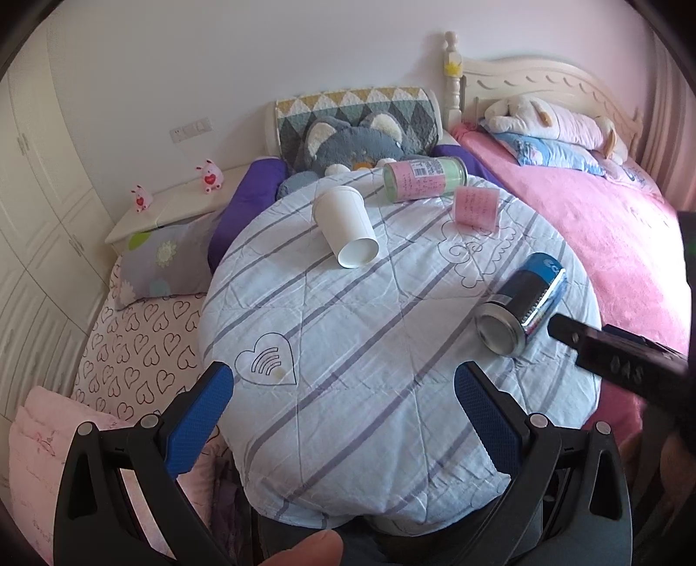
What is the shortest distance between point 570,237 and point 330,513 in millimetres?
819

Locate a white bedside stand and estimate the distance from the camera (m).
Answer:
[173, 204], 1.133 m

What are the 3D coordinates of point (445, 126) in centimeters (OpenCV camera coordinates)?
(50.2, -78.1, 106.4)

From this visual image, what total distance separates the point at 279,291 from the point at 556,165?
4.072ft

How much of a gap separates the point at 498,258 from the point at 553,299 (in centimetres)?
11.8

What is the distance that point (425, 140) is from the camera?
95.8 cm

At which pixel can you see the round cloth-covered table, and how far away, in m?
(370, 370), 0.245 m

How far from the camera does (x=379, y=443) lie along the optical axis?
0.652 feet

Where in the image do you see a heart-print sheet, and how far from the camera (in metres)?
[144,348], 0.802 metres

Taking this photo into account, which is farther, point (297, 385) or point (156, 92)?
point (156, 92)

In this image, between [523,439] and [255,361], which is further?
[255,361]

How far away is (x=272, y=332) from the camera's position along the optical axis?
284mm

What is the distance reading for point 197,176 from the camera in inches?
49.81

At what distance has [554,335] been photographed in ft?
0.477

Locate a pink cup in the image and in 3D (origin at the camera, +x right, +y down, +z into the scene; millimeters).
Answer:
[475,205], at (187, -114, 332)

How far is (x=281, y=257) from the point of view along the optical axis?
36.3cm

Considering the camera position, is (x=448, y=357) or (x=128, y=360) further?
(x=128, y=360)

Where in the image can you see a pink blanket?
(587, 235)

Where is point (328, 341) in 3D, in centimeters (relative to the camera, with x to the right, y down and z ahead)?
(-1.4, 5.5, 27.1)

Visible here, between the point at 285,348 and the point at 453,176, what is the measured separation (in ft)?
1.189

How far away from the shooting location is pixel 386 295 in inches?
11.91

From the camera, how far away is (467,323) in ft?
0.865

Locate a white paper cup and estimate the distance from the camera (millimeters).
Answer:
[345,229], 310 millimeters
